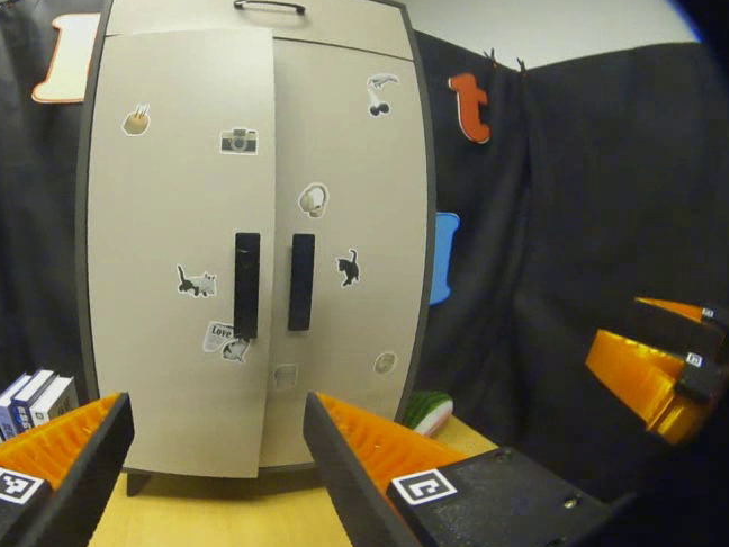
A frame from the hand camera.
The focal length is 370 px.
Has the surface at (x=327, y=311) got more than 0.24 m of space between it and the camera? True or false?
True.
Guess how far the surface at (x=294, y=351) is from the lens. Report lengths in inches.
Roughly 18.6 in.
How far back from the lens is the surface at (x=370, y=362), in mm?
Roughly 525 mm.
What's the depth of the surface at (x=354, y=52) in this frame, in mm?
Roughly 433 mm.
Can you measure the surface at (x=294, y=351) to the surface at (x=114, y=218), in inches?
Roughly 12.1 in.
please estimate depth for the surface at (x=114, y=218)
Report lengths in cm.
Roughly 33.9 cm.
